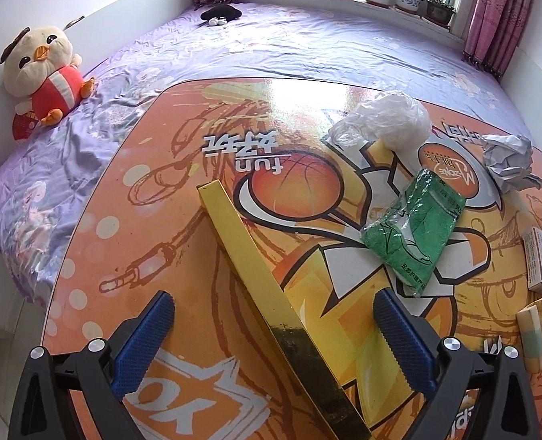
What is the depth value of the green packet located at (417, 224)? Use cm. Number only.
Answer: 12.4
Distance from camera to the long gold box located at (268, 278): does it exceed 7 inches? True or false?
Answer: False
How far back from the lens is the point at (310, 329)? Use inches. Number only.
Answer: 4.2
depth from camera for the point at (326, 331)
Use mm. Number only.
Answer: 106
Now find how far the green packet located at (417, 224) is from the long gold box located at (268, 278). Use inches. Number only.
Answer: 3.5
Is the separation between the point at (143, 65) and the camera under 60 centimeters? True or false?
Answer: False
